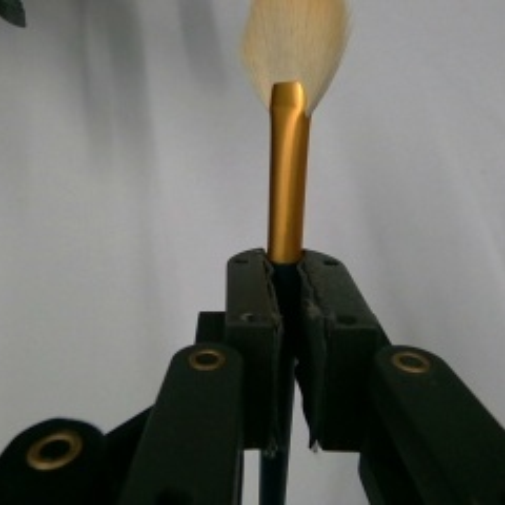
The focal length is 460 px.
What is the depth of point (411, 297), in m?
0.22
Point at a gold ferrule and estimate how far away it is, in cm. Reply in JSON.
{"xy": [289, 120], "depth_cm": 8.9}
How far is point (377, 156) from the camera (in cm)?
25.6
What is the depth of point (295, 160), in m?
0.09
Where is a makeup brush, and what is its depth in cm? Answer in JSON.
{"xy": [301, 74], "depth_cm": 8.7}
